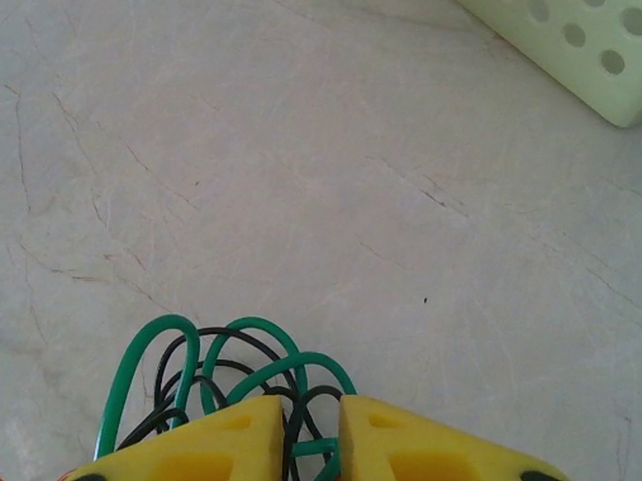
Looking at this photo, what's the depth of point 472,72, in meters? Around 0.183 meters.
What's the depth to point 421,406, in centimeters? Around 13.7 centimeters.
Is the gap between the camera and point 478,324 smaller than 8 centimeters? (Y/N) N.
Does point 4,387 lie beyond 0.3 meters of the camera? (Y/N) N.
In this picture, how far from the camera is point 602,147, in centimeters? Around 16.6 centimeters.
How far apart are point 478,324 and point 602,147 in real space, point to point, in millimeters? Around 75 millimeters.
